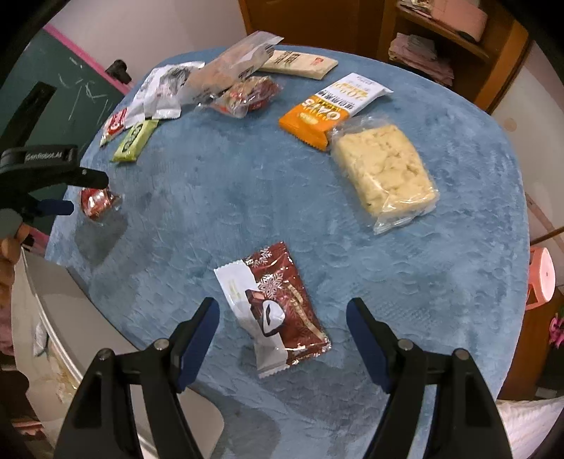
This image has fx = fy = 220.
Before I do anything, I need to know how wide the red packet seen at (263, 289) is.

4.9 cm.

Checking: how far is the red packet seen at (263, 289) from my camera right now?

14.0 cm.

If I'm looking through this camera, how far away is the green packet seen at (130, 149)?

18.8 cm.

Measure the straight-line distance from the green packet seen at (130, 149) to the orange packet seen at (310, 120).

20.4 cm.

